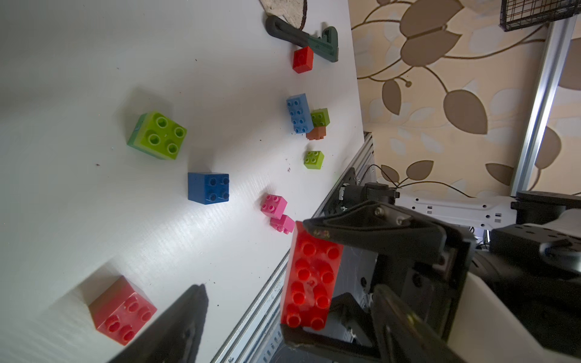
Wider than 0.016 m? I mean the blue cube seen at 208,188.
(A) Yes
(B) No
(A) Yes
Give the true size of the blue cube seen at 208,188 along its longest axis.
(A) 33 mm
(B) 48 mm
(B) 48 mm
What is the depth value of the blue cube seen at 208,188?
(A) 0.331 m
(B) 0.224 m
(B) 0.224 m
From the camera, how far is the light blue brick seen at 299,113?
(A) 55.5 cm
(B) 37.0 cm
(B) 37.0 cm
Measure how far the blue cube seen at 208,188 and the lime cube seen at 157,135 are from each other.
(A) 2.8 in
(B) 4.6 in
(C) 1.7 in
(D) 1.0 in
(A) 2.8 in
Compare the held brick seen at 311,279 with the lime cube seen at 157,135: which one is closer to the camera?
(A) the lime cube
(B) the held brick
(B) the held brick
